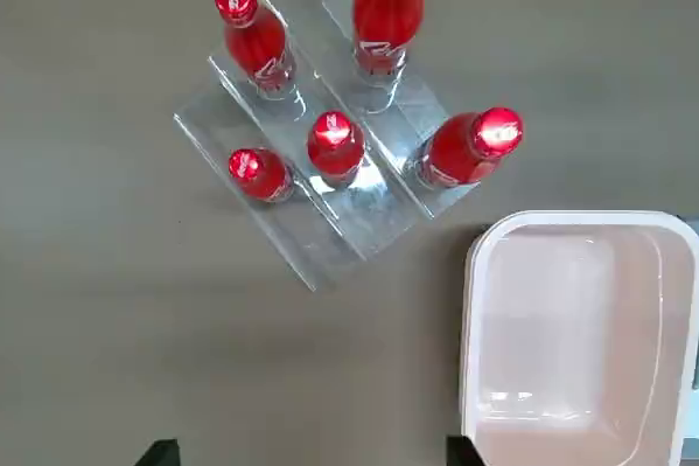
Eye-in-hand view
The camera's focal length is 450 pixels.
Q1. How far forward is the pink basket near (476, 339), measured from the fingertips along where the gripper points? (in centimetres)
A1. 32.4

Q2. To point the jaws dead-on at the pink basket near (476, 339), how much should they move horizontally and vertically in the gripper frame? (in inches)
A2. 5.9 to the right; 1.7 down

